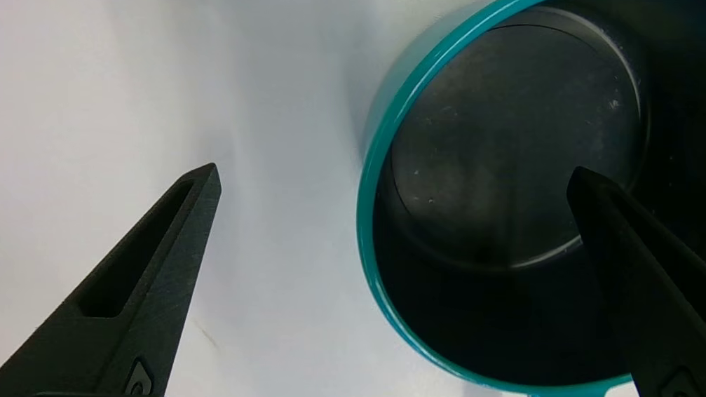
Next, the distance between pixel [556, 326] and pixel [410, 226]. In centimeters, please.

Looks like 6.8 cm.

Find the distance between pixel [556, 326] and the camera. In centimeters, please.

17.1 cm.

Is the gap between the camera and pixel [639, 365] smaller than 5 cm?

No

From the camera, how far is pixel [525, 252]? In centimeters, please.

Around 20.3 cm.

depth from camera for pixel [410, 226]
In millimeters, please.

Pixel [410, 226] sits about 192 mm away.

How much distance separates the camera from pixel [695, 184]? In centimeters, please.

16.6 cm or so.

